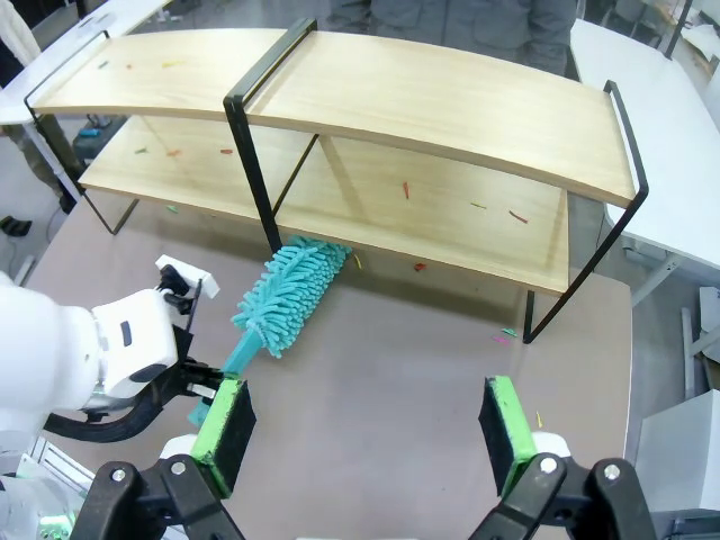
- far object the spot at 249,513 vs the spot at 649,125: The spot at 649,125.
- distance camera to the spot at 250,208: 0.55 m.
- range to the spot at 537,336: 0.61 m.
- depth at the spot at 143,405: 0.31 m.
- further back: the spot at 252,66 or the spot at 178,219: The spot at 178,219.
